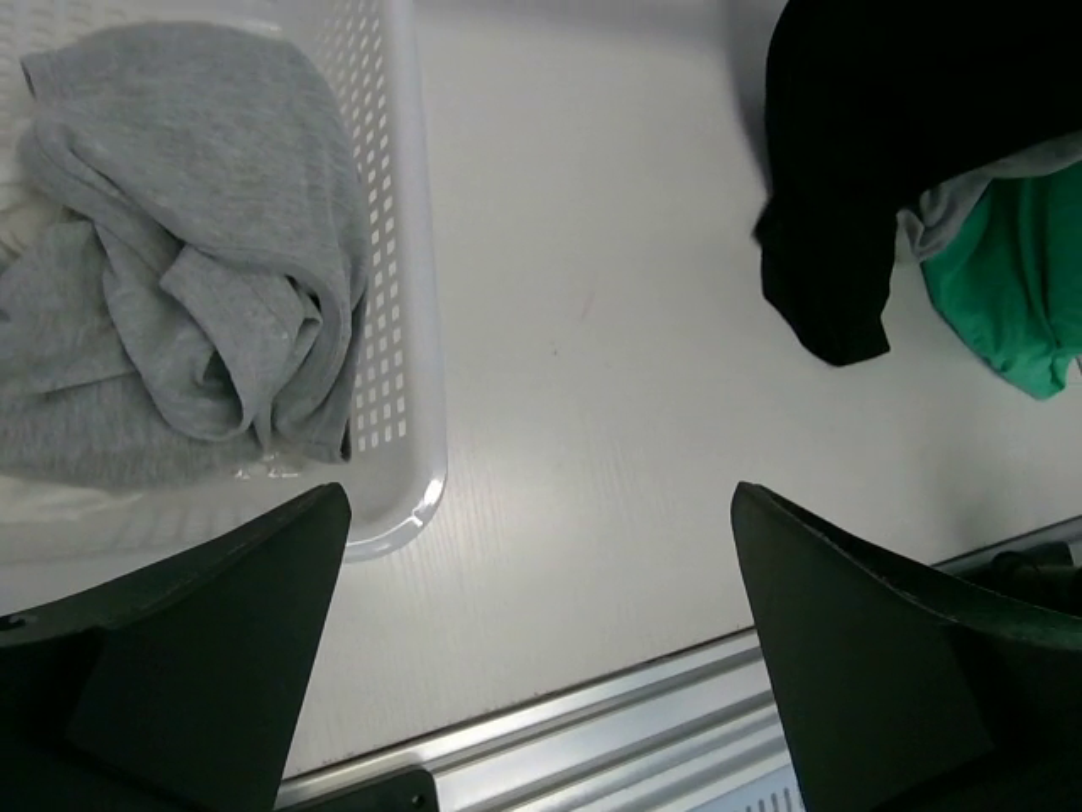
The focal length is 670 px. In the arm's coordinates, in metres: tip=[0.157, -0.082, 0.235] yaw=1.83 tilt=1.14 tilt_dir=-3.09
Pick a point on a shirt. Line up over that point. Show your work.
Shirt: pixel (203, 254)
Going straight down, the gripper lands at: (411, 521)
Error right in the picture ≈ -0.085 m
Error up in the picture ≈ 0.104 m
Picture right, in the arm's axes = (cos(yaw), sin(yaw)) = (cos(1.83), sin(1.83)) = (-0.256, 0.967)
Picture up, in the arm's axes = (-sin(yaw), cos(yaw)) = (-0.967, -0.256)
Move = error right · picture right + error up · picture up = -0.085 · (-0.256, 0.967) + 0.104 · (-0.967, -0.256) = (-0.079, -0.109) m
Target = tip + move = (0.157, -0.082) + (-0.079, -0.109) = (0.078, -0.191) m
Distance to move = √((-0.079)² + (-0.109)²) = 0.135 m
Lined up already (within 0.02 m)? 0.135 ≥ 0.02, so no
